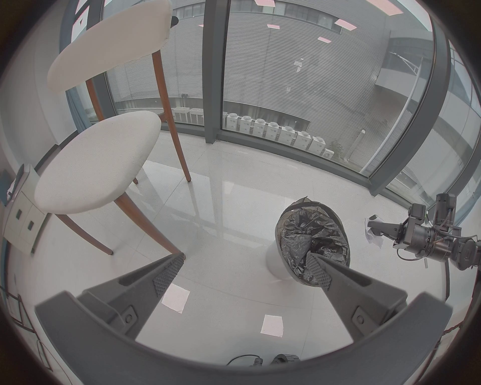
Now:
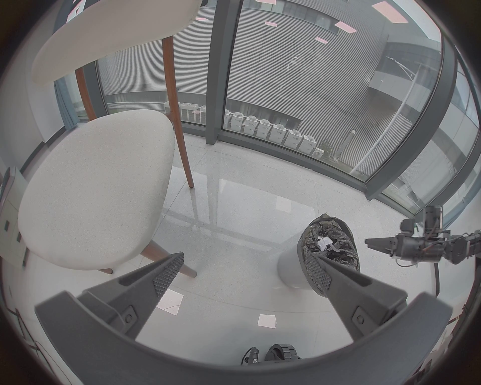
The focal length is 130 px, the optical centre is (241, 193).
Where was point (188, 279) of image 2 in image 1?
hidden
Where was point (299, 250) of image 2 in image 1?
[277, 234]
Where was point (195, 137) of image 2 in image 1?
[195, 137]
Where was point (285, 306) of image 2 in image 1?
[271, 299]
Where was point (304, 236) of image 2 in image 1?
[284, 219]
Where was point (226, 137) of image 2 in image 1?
[225, 136]
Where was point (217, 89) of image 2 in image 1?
[212, 91]
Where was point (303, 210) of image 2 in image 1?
hidden
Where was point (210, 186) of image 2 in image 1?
[206, 180]
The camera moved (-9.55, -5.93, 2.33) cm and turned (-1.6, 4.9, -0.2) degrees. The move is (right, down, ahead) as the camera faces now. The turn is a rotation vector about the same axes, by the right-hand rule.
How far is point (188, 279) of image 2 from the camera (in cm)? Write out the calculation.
In image 1: hidden, so can't triangulate
Depth by eye ≈ 41.2 cm
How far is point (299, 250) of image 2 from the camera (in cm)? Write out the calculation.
In image 1: (277, 234)
Lens distortion: too large to triangulate
Depth by eye ≈ 34.2 cm
